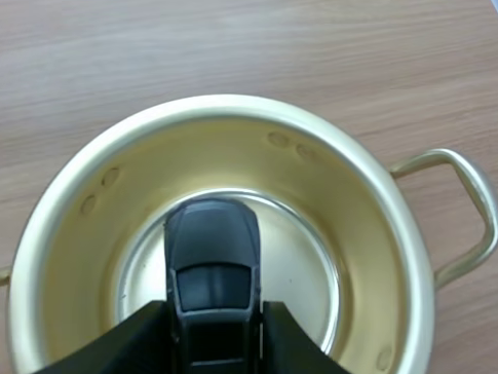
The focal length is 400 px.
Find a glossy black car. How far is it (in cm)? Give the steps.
Position in the image: (213, 277)
Opposite edges: (170, 319), (259, 316)
Apparent size = √((259 − 170)² + (319 − 316)²) = 89 px
Physical size ≈ 2.3 cm
Distance = focal length × physical size / apparent size = 400 × 2.3 / 89 = 10.3 cm
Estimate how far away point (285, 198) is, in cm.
22.5
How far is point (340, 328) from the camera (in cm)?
20.4
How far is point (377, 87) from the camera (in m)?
0.27
